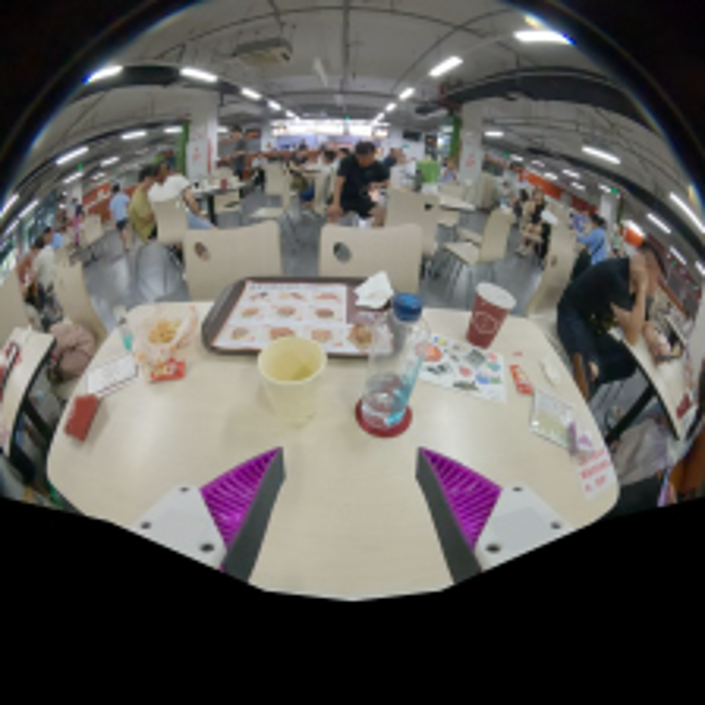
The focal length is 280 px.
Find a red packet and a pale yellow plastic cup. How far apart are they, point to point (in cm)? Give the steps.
Red packet: at (524, 382), depth ≈ 49.6 cm
Pale yellow plastic cup: at (291, 369), depth ≈ 41.4 cm
Gap across the image ≈ 45.5 cm
Depth gap = 49.6 - 41.4 = 8.2 cm
Distance = √(gap across the image² + depth gap²) = √(45.5² + 8.2²) = 46.2 cm
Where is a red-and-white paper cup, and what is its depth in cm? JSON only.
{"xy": [492, 303], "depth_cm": 49.3}
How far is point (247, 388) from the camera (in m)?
0.440
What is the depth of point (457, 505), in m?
0.090
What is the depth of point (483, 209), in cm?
567.1
